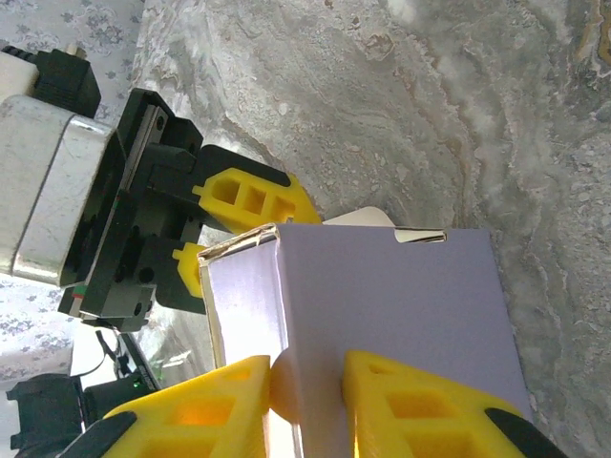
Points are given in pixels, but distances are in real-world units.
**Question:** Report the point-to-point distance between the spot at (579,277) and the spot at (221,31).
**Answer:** Approximately 36.6 centimeters.

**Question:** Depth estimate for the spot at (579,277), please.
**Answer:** About 16.2 centimeters from the camera.

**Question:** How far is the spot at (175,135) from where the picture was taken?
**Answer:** The spot at (175,135) sits about 17.8 centimeters away.

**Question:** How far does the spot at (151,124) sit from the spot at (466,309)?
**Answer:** Around 15.2 centimeters, point to point.

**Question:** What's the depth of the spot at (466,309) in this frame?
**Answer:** Roughly 15.0 centimeters from the viewpoint.

